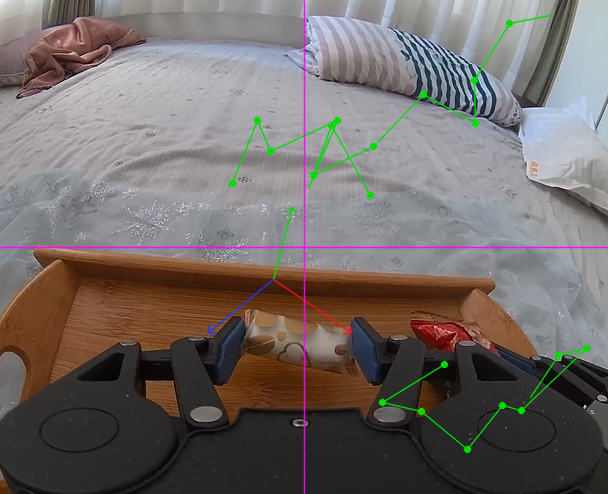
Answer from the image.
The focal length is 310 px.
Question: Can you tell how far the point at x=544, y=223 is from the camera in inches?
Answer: 17

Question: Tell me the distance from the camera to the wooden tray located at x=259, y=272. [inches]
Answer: 8

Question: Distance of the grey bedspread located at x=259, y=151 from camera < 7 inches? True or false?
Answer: False.

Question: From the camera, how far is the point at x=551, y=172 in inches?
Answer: 24

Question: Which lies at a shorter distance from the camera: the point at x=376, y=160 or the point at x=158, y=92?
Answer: point at x=376, y=160

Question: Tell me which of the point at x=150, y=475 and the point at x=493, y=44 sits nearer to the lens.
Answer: point at x=150, y=475

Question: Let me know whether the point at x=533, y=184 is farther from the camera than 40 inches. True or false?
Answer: False.

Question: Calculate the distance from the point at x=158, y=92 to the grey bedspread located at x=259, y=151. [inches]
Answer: 13

